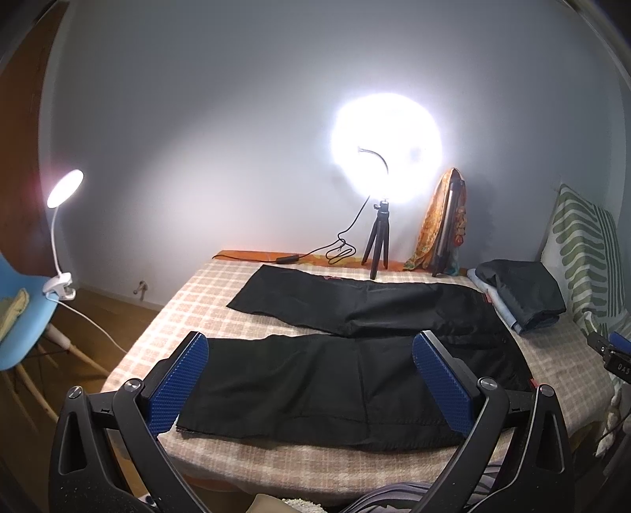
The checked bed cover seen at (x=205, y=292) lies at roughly 22.8 in from the camera.
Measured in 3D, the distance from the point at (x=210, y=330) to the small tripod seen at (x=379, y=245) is 18.6 in.
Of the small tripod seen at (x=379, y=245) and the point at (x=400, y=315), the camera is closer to the point at (x=400, y=315).
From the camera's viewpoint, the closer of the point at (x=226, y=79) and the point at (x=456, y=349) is the point at (x=456, y=349).
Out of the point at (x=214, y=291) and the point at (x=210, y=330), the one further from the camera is the point at (x=214, y=291).
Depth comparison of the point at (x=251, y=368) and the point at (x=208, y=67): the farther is the point at (x=208, y=67).
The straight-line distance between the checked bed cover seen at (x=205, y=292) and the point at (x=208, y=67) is 27.3 in.
